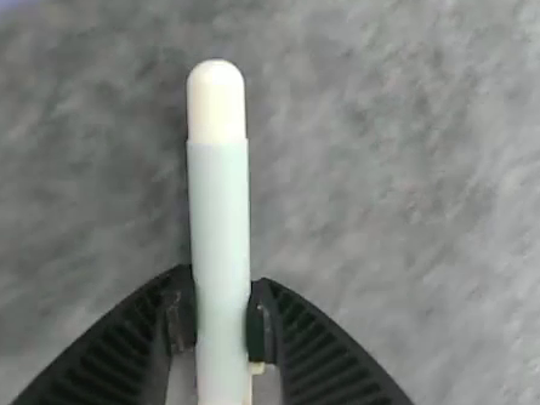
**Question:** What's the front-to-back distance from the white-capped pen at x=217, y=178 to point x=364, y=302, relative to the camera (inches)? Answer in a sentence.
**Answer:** Along the viewing axis, point x=364, y=302 lies beyond the white-capped pen at x=217, y=178 by 1.5 in.

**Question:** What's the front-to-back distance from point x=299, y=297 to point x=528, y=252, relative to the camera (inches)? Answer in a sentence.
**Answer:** Along the viewing axis, point x=528, y=252 lies beyond point x=299, y=297 by 1.5 in.

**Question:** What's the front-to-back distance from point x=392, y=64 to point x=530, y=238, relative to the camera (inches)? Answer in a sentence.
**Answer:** Along the viewing axis, point x=530, y=238 lies beyond point x=392, y=64 by 0.9 in.

